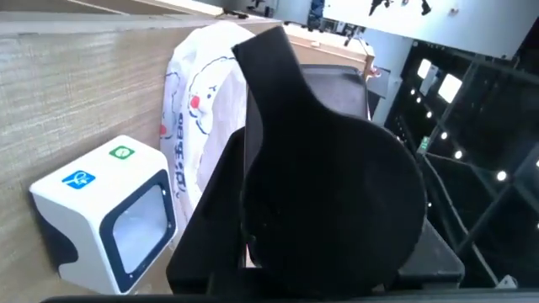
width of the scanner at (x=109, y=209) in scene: 10 cm.
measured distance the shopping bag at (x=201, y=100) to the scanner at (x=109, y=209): 14 cm.
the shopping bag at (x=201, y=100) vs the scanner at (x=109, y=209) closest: The scanner.
